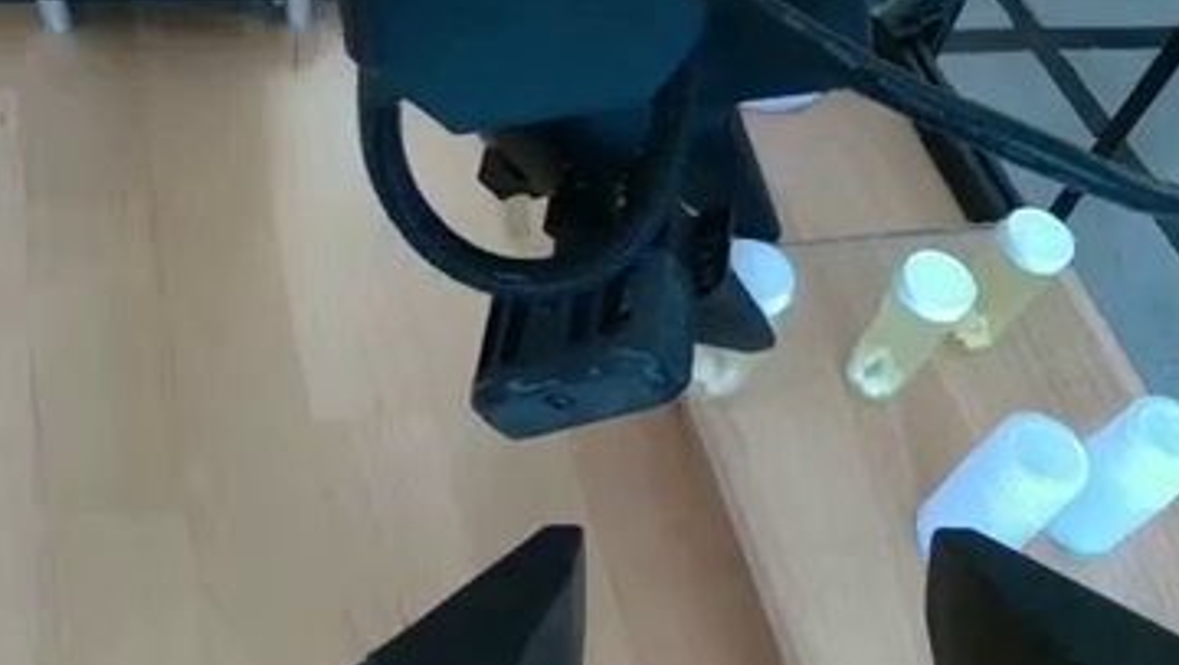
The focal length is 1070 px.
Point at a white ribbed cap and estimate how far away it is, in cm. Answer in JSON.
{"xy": [935, 283], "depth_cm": 36.5}
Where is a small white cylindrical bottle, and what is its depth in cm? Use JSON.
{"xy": [1154, 447], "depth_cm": 34.8}
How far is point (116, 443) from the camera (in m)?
0.380
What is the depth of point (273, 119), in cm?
48.2
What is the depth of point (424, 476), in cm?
40.0
